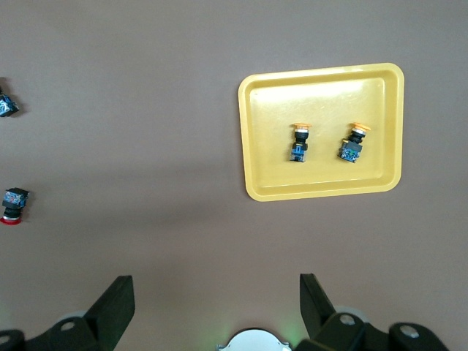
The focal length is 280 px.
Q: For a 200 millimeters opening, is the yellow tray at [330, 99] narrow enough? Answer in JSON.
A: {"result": false}
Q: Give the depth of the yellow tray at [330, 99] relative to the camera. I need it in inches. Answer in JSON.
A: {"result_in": 23.4}
